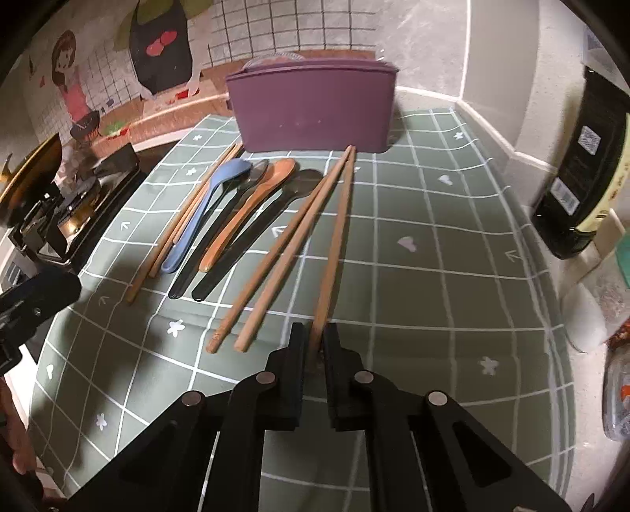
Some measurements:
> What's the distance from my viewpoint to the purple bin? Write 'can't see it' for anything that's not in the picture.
Approx. 21.6 cm
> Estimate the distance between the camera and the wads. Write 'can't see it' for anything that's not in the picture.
can't see it
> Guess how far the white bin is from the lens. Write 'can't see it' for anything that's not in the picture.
can't see it
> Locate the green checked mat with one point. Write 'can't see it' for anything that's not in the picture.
column 433, row 244
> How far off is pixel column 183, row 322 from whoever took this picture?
Approx. 14.4 cm
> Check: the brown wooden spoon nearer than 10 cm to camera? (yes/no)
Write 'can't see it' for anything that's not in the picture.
No
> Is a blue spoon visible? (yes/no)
Yes
